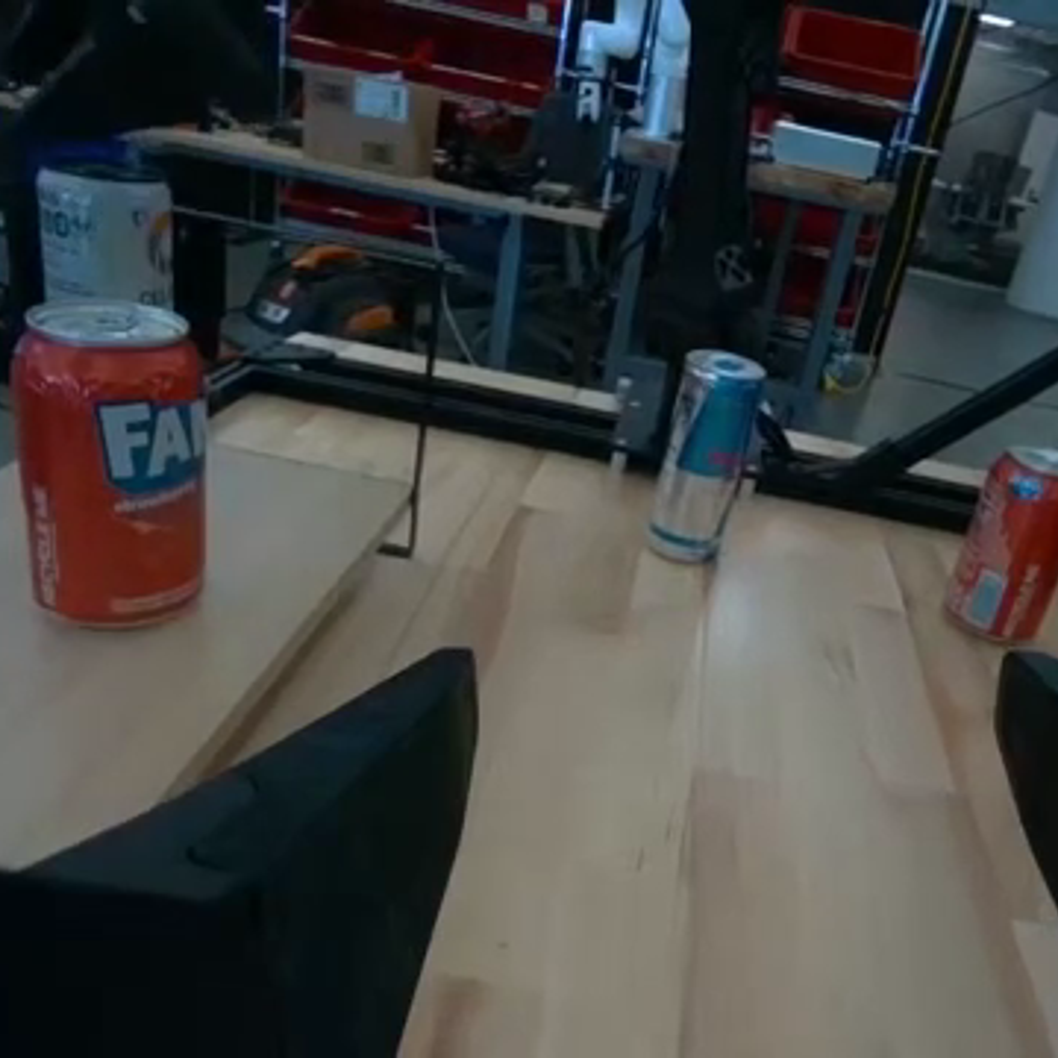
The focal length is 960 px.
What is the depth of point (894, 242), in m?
3.639
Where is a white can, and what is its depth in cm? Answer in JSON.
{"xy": [101, 201], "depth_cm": 39.8}
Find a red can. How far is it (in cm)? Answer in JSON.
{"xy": [110, 365], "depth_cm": 34.3}
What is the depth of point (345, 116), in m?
3.008
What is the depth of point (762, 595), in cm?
63.3
